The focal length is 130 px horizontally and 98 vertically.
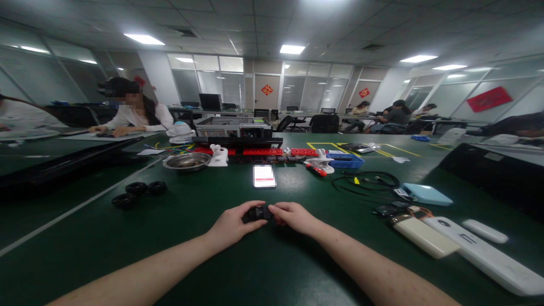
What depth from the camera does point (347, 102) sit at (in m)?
5.817

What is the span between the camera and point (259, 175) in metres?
0.511

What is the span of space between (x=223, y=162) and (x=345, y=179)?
51.0 centimetres

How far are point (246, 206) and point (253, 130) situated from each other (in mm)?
764

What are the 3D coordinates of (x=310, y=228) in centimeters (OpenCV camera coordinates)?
(7.2, 17.5, 23.7)

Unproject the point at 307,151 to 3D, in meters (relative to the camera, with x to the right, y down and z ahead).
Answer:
(0.190, -0.022, 0.664)

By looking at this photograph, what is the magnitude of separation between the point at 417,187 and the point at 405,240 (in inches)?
11.01

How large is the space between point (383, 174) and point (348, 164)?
0.149 m

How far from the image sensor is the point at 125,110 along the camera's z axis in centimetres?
119.1

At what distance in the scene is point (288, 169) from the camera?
1.908 feet

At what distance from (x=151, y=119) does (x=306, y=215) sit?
5.256 feet

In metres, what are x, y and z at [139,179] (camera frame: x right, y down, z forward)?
(-0.462, 0.116, 0.470)

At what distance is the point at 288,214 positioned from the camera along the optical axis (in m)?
0.260

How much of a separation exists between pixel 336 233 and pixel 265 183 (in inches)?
10.85

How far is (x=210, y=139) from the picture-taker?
768 millimetres

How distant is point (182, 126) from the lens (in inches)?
32.33

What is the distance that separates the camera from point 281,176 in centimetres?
52.2

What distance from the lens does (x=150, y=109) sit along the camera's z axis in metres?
1.200
